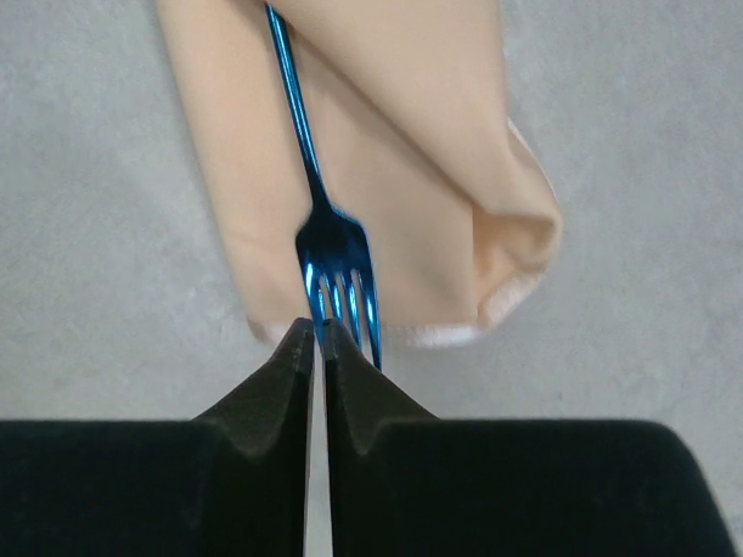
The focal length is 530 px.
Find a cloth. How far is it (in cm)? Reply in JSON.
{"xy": [429, 168], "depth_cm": 15.9}
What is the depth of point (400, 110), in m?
0.14
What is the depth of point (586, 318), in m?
0.21
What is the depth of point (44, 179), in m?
0.17
